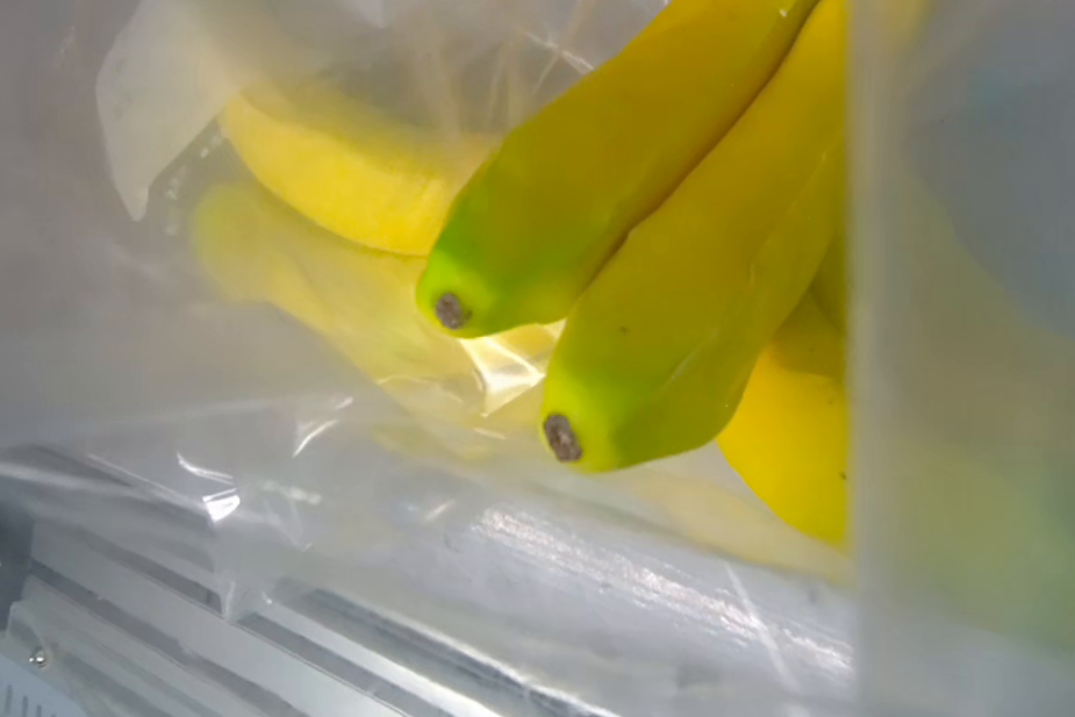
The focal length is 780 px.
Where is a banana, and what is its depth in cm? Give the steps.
Location: (580, 173)
Edges: (610, 59), (709, 147)
Size in the image = sqrt((709 - 610)**2 + (147 - 59)**2) = 132 px
Actual size ~ 2.4 cm
Depth = focal length * actual size / size in the image = 780 * 2.4 / 132 = 14.2 cm
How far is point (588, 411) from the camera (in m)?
0.123
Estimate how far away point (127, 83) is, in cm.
26.2
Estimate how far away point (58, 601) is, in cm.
39.4
